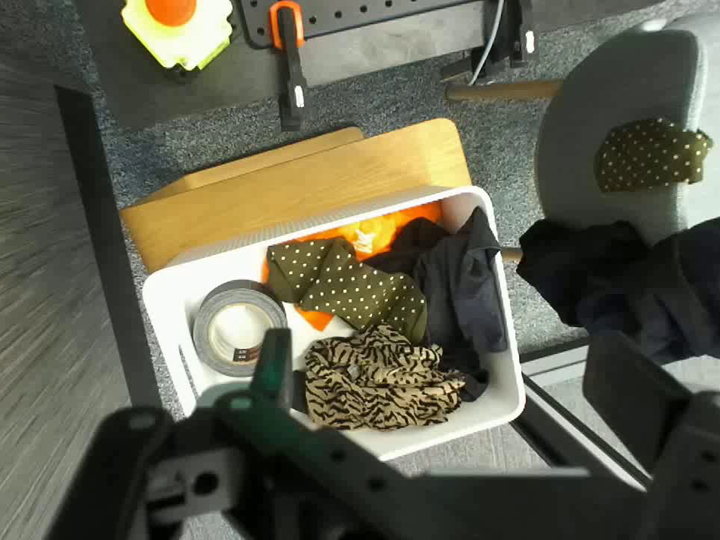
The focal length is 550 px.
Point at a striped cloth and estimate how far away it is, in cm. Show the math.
Pixel: (379, 383)
Endpoints: (304, 381), (457, 372)
Size in the image = sqrt((457 - 304)^2 + (381 - 372)^2) = 153 px
True size: about 19.8 cm
Distance = focal length * true size / size in the image = 550 * 19.8 / 153 = 71.2 cm
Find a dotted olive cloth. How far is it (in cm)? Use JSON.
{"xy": [351, 289], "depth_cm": 68.4}
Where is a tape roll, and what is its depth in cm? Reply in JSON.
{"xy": [222, 337], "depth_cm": 73.5}
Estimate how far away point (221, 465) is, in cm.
11.3
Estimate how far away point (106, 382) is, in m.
1.04
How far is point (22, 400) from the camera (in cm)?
70.6
